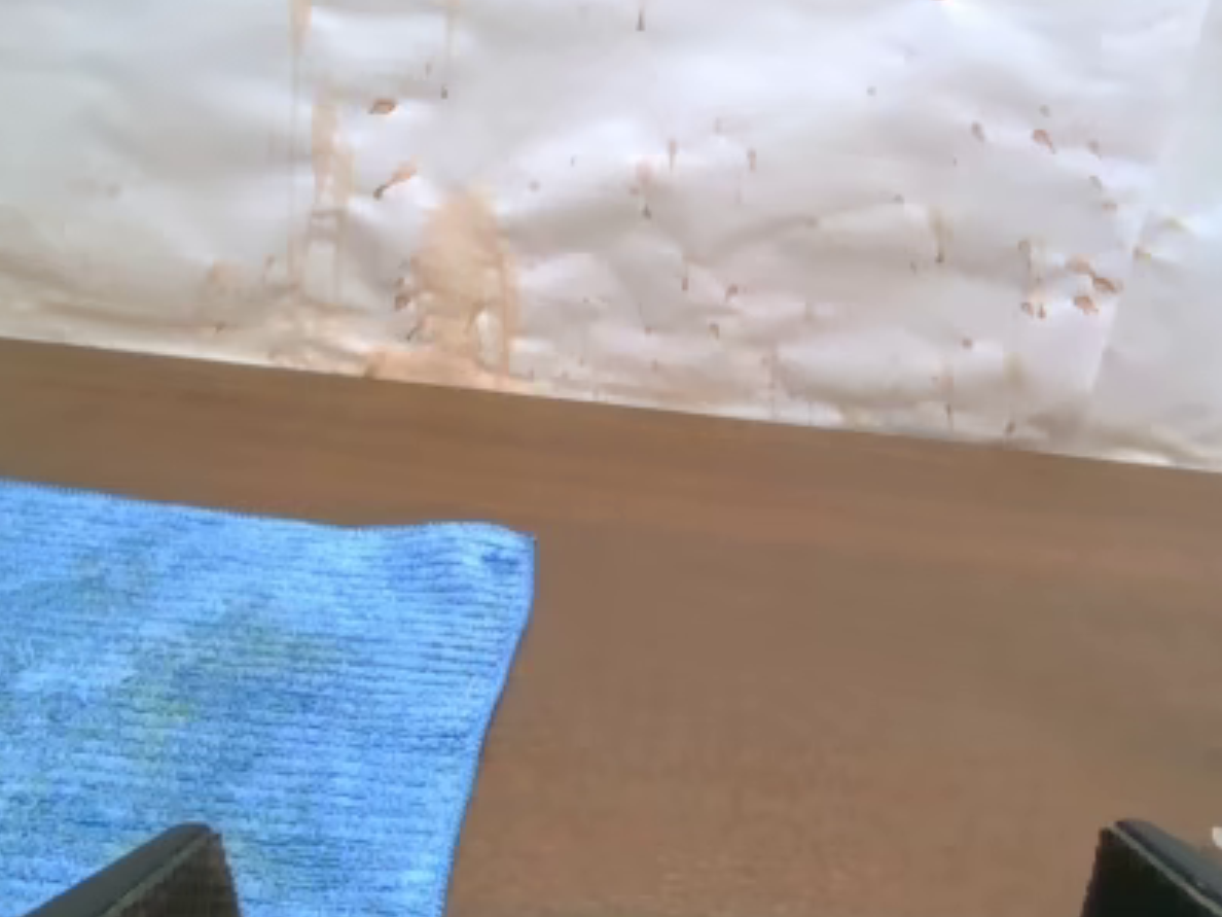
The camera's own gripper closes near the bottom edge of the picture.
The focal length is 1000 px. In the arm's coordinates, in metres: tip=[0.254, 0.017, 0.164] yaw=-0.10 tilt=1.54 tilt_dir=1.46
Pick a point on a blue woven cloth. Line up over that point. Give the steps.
Blue woven cloth: at (29, 671)
Where the gripper would land: below the picture
Error right in the picture ≈ -0.209 m
Error up in the picture ≈ 0.201 m
Picture right, in the arm's axes = (cos(yaw), sin(yaw)) = (cos(-0.10), sin(-0.10)) = (0.995, -0.100)
Picture up, in the arm's axes = (-sin(yaw), cos(yaw)) = (0.100, 0.995)
Move = error right · picture right + error up · picture up = -0.209 · (0.995, -0.100) + 0.201 · (0.100, 0.995) = (-0.188, 0.221) m
New position = tip + move = (0.254, 0.017) + (-0.188, 0.221) = (0.066, 0.238) m
Length of the move = √((-0.188)² + 0.221²) = 0.290 m
Lined up to begin with (within 0.02 m)? 0.290 ≥ 0.02, so no
